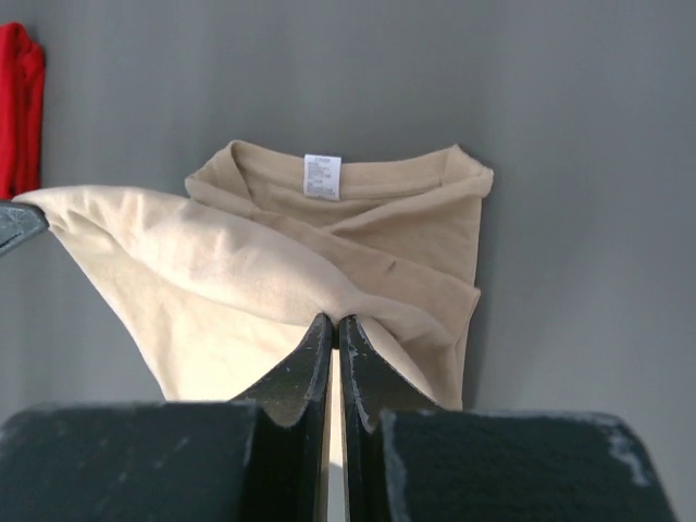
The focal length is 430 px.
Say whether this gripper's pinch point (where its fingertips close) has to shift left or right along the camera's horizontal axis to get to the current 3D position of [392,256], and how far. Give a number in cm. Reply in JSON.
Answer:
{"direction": "right", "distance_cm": 3.4}

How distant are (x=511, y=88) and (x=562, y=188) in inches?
2.70

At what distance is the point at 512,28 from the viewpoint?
0.26 metres

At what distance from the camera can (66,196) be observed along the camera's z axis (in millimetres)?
223

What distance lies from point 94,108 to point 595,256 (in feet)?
1.49

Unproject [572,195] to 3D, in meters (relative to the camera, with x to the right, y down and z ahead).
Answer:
(0.131, -0.041, 0.248)

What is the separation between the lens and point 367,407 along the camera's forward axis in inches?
2.87

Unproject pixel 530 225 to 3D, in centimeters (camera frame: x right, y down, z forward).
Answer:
(11.1, -2.4, 25.8)

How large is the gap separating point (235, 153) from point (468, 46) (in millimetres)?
192

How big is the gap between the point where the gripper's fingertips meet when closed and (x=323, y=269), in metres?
0.02

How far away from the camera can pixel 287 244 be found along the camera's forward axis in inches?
6.65

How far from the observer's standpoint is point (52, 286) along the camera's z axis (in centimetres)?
46.2

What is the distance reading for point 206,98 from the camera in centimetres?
35.6

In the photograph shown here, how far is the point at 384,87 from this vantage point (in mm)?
291

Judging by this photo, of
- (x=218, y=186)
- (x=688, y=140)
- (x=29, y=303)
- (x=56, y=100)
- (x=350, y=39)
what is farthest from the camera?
(x=29, y=303)

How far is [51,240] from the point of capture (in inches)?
18.01

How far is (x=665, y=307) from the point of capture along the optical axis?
23.2 cm

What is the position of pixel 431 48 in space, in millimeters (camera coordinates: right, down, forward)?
(54, -141, 277)

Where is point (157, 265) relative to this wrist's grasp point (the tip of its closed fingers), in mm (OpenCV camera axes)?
(-82, -20, 42)

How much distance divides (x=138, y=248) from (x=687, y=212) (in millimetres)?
283

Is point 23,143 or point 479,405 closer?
point 479,405

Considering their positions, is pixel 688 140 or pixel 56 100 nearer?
pixel 688 140

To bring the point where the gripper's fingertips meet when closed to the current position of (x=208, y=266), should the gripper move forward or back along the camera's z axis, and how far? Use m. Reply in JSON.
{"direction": "forward", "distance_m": 0.024}

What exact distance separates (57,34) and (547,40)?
0.47 meters

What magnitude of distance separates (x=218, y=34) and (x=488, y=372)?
1.097ft

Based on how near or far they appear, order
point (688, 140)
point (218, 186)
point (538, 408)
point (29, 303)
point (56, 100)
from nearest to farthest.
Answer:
point (688, 140)
point (538, 408)
point (218, 186)
point (56, 100)
point (29, 303)

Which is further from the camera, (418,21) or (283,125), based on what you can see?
(283,125)
